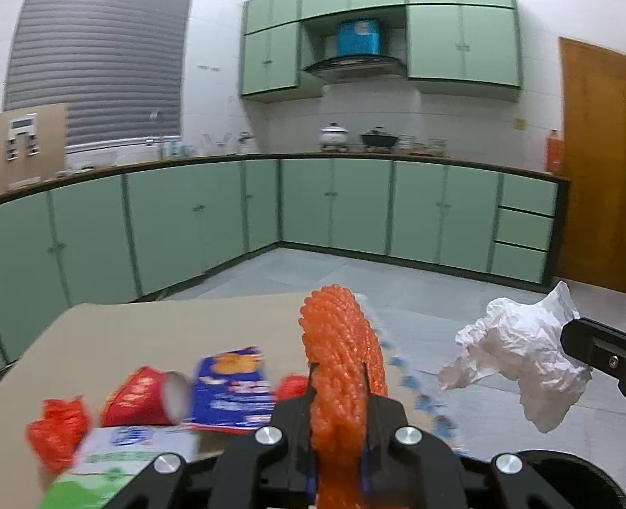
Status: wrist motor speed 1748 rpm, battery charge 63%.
### Where along the depth axis is the red cup at column 144, row 398, counting from the camera?
The range from the camera to the red cup at column 144, row 398 is 26.1 centimeters.

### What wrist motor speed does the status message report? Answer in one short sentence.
The wrist motor speed is 1748 rpm.

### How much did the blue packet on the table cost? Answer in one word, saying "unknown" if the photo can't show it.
Unknown

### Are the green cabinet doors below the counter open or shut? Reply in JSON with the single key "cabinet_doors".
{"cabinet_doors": "shut"}

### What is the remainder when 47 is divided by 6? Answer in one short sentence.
The remainder is 5.

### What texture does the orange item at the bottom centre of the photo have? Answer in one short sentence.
It has a bumpy surface covered in small rounded bubbles.

